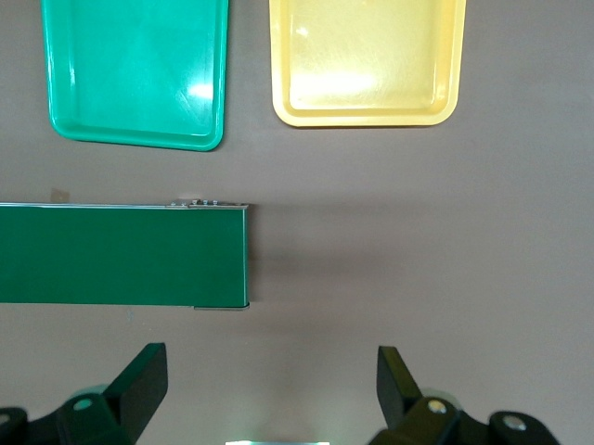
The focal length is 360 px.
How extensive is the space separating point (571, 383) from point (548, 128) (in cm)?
46.2

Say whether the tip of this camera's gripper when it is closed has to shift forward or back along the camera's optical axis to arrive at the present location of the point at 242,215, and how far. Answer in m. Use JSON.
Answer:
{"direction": "forward", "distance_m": 0.346}

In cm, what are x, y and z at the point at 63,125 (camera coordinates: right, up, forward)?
(-35.0, 14.6, 52.7)

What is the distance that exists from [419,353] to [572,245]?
0.311 metres

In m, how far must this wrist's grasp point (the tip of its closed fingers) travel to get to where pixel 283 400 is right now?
0.560

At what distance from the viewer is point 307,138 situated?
0.548 meters

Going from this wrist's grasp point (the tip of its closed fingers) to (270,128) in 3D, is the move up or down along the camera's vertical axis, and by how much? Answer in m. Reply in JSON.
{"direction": "up", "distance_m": 0.205}

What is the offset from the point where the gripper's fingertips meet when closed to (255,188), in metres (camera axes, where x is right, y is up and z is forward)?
(-0.058, 0.115, 0.403)

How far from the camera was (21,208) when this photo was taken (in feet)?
1.650

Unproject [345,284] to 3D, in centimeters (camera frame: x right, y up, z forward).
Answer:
(7.8, -10.1, 60.3)

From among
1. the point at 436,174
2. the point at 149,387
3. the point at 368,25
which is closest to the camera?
the point at 149,387

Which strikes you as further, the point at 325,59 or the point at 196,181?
the point at 196,181

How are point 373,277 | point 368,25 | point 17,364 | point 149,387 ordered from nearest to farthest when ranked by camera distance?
point 149,387 < point 368,25 < point 373,277 < point 17,364

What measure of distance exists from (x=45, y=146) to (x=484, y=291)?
749mm

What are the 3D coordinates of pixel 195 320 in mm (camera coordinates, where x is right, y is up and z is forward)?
(-180, -167, 619)

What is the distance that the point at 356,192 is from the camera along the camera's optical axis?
1.861 feet

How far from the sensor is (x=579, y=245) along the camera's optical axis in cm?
58.6

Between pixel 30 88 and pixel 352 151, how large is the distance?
1.616 feet

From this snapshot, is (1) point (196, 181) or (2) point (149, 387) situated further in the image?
(1) point (196, 181)

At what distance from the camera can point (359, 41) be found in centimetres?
51.6

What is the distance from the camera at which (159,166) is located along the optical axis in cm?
55.9

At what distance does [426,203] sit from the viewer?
571 millimetres

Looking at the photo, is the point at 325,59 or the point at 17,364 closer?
the point at 325,59

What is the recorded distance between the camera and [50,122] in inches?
21.38

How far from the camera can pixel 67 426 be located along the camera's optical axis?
9.6 cm

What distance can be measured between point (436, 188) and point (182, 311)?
468 millimetres

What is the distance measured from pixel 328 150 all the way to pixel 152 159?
0.273 metres
